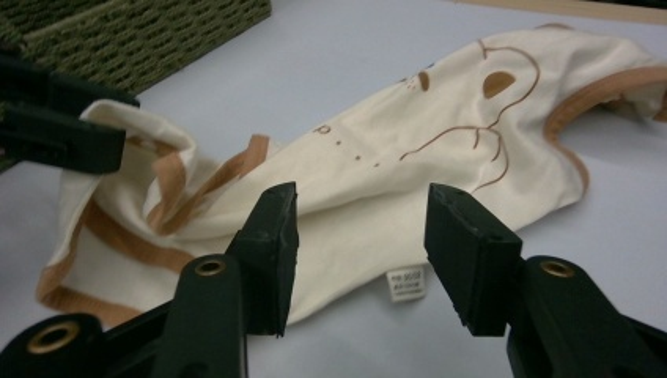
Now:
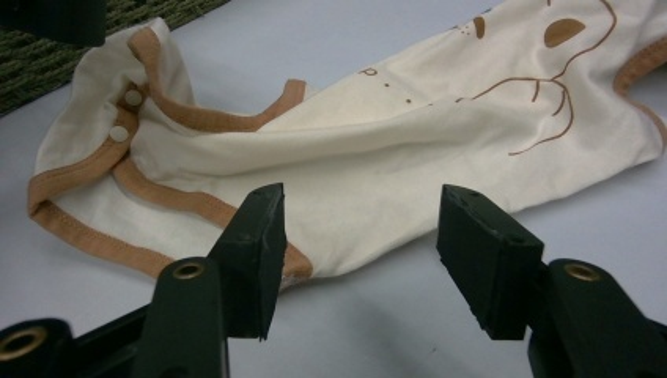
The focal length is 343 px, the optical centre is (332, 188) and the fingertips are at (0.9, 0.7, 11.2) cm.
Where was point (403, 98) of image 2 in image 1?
[353, 155]
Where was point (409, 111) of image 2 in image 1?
[358, 168]
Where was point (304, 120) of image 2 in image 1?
[264, 181]
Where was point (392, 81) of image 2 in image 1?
[344, 137]
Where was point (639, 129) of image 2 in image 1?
[560, 176]
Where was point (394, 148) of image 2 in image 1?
[345, 204]
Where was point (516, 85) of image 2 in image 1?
[459, 134]
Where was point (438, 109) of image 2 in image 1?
[385, 164]
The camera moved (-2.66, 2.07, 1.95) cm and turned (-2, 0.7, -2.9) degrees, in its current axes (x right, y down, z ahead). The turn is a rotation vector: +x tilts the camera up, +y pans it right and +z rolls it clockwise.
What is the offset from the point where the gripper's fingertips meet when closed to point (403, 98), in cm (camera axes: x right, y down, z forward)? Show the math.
Match in image 1: (353, 155)
Lens distortion: small
Without the rotation = (353, 155) rotated by (2, -0.7, 2.9) degrees = (351, 144)
Disparity in x = 351 - 403 = -52 px
Pixels from centre = 351 - 332 = 19 px
Depth = (focal length * move right - pixels from centre * move ahead) / disparity = (343 * (-2.66) - 19 * 1.95) / (-52) = (-912.38 - 37.05) / (-52) = -949.43 / (-52) = 18.3 cm
Right of the camera = (x - centre x) * depth / focal length = (403 - 332) * 18.3 / 343 = 3.8 cm
Down from the camera = (y - centre y) * depth / focal length = (98 - 188) * 18.3 / 343 = -4.8 cm
Offset = (right, down, depth) - fingertips = (3.8, -4.8, 18.3) - (0.9, 0.7, 11.2) = (2.9, -5.5, 7.1) cm
Is that point where the fingertips would close? no
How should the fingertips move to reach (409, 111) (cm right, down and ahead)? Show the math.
Match in image 1: (358, 168)
Lens distortion: small
Without the rotation = (358, 168) rotated by (2, -0.7, 2.9) degrees = (355, 157)
Disparity in x = 355 - 409 = -54 px
Pixels from centre = 355 - 332 = 23 px
Depth = (focal length * move right - pixels from centre * move ahead) / disparity = (343 * (-2.66) - 23 * 1.95) / (-54) = (-912.38 - 44.85) / (-54) = -957.23 / (-54) = 17.7 cm
Right of the camera = (x - centre x) * depth / focal length = (409 - 332) * 17.7 / 343 = 4.0 cm
Down from the camera = (y - centre y) * depth / focal length = (111 - 188) * 17.7 / 343 = -4.0 cm
Offset = (right, down, depth) - fingertips = (4.0, -4.0, 17.7) - (0.9, 0.7, 11.2) = (3.1, -4.7, 6.5) cm
Is that point where the fingertips would close? no
